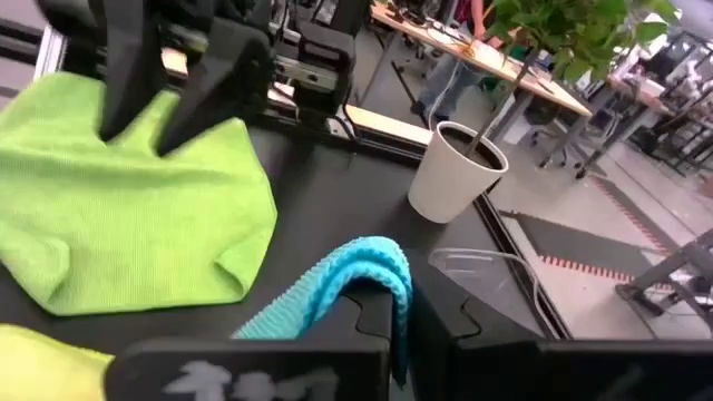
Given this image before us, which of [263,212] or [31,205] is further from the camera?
[263,212]

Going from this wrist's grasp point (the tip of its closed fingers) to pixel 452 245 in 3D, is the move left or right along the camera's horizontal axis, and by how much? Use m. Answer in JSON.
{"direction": "right", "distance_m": 0.148}

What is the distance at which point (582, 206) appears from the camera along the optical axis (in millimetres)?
3107

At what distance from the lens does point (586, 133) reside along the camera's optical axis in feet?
11.711

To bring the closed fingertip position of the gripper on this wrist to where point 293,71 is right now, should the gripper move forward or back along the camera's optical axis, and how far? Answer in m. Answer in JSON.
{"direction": "forward", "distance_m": 0.112}

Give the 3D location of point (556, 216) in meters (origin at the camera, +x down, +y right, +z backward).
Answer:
(0.120, 1.530, -2.757)

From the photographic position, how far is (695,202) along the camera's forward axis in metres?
4.704

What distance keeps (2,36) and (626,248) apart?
141.78 inches

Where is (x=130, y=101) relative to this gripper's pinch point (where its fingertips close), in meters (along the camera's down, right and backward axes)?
(-0.069, -0.127, -0.074)

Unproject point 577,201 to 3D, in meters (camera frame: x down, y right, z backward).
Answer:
(0.000, 1.947, -3.165)

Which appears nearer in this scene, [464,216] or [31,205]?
[31,205]

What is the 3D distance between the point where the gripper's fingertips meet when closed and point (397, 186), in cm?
55.3

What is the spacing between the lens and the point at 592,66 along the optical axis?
0.478 m

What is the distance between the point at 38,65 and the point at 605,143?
4.188 m

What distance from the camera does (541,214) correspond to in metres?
2.693

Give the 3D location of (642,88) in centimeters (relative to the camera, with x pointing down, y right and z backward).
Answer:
(-97.5, 246.3, -308.1)

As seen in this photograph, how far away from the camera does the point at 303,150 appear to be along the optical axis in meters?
0.614

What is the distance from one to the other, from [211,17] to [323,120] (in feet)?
1.531

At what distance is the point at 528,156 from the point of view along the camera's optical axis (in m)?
3.449

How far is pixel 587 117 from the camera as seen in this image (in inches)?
117.19

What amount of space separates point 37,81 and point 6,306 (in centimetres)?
28.4

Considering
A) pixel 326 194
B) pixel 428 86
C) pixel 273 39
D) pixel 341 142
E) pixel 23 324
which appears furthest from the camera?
pixel 428 86

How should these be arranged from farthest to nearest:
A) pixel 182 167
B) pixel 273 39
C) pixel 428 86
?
pixel 428 86
pixel 182 167
pixel 273 39

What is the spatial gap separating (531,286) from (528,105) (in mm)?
2906

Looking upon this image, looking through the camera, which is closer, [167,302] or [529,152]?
[167,302]

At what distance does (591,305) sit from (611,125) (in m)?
2.165

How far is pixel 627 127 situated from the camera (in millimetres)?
3380
